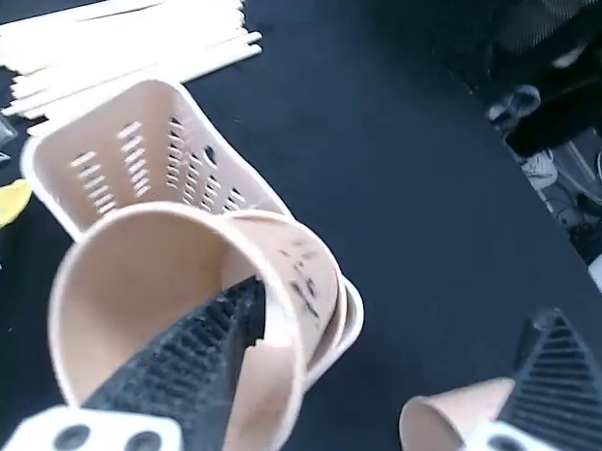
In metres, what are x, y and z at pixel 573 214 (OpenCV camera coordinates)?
(0.639, -0.025, 1.052)

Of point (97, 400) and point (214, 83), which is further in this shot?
point (214, 83)

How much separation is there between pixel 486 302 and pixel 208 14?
357 mm

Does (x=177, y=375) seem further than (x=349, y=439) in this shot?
No

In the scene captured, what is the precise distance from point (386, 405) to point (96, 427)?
1.053 ft

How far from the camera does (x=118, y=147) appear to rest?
240 mm

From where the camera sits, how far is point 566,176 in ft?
3.543

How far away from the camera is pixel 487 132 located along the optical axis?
0.442m

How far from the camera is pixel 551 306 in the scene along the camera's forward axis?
0.418 meters

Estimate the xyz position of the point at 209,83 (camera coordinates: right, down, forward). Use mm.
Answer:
(-79, -121, 374)

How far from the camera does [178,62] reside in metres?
0.370

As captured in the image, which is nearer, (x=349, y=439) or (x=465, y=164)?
(x=349, y=439)

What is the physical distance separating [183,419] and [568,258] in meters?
0.452

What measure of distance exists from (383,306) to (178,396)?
30.3 centimetres

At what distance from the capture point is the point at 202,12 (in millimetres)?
387

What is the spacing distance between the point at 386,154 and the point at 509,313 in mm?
181

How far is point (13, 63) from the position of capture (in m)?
0.329

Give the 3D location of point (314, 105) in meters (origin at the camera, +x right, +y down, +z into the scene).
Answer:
(0.012, -0.109, 0.397)

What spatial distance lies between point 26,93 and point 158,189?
0.439 ft

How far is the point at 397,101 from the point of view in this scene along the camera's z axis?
0.422 m

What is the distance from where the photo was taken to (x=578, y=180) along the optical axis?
1.090m

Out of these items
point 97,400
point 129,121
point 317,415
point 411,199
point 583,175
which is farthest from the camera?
point 583,175

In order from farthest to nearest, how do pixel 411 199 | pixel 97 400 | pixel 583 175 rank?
pixel 583 175
pixel 411 199
pixel 97 400
